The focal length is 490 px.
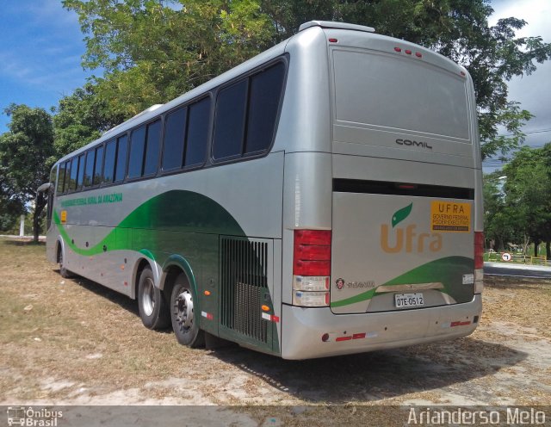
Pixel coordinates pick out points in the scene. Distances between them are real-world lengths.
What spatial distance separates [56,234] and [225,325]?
1017 cm

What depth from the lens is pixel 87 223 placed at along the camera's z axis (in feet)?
35.1

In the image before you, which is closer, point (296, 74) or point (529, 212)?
point (296, 74)

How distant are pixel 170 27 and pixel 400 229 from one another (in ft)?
29.8

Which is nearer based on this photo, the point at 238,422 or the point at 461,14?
the point at 238,422

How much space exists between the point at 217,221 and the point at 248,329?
1.29 meters

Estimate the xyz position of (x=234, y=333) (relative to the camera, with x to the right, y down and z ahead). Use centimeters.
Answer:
(-43, 127, 515)

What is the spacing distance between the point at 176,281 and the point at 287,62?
3495mm

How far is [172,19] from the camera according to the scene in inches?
458

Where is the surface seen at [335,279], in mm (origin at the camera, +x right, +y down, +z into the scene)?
(541, 596, 4410)

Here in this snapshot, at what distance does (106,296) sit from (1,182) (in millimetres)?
18770

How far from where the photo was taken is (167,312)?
7180 mm

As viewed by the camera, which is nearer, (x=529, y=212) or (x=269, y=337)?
(x=269, y=337)

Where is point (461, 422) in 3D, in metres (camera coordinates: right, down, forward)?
(1.59, 1.79, 4.19)

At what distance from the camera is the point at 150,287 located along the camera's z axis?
761 cm

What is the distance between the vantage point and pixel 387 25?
11297mm

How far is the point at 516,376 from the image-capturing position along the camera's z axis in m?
5.58

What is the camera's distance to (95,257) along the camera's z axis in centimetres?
1016

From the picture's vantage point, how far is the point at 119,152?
8930 mm

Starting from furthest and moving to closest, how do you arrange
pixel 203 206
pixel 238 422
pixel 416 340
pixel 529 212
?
pixel 529 212, pixel 203 206, pixel 416 340, pixel 238 422

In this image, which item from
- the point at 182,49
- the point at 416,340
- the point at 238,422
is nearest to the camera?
the point at 238,422

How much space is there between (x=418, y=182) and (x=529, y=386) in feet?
8.31

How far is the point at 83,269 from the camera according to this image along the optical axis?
11.1 metres
